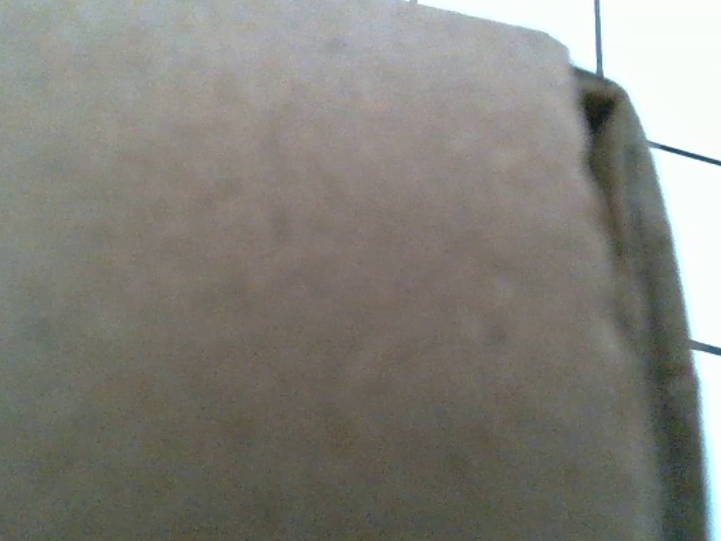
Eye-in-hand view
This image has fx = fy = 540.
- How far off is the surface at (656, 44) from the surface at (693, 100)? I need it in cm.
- 3.9 centimeters
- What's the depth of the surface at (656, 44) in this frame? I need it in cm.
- 29.4 centimeters
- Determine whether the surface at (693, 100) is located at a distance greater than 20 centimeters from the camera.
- Yes
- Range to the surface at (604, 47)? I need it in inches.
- 11.2 inches
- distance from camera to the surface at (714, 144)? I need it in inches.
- 10.5 inches
